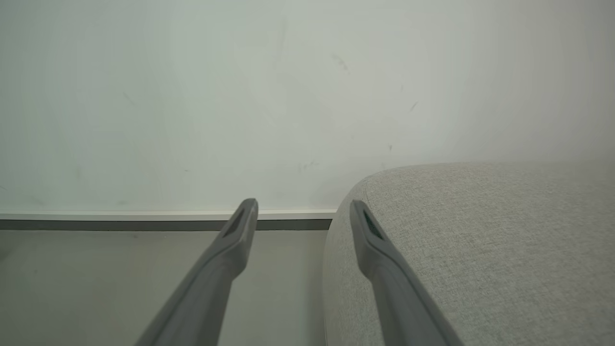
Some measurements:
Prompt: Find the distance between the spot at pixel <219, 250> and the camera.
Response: approximately 79mm

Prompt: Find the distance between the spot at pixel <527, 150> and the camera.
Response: approximately 536mm

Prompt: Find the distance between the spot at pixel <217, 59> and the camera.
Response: approximately 423mm

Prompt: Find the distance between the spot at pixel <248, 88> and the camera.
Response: approximately 452mm

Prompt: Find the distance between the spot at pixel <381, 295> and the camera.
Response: approximately 73mm

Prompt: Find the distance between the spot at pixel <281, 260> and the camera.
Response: approximately 577mm

